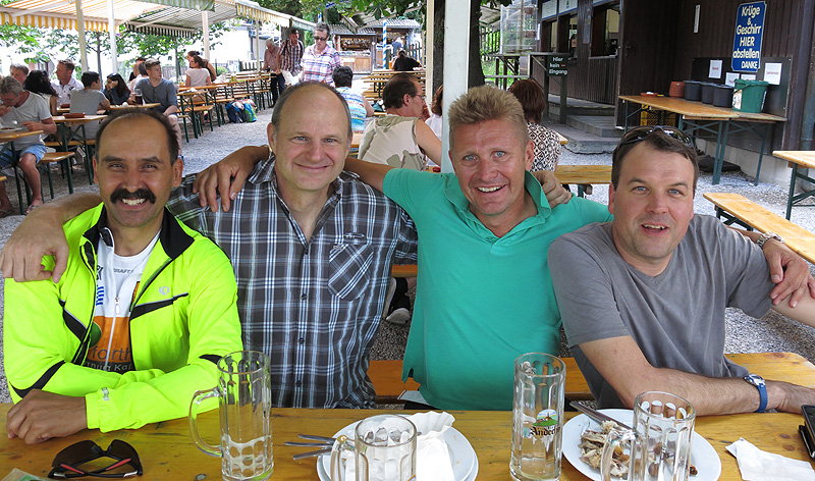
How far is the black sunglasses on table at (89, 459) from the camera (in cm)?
125.4
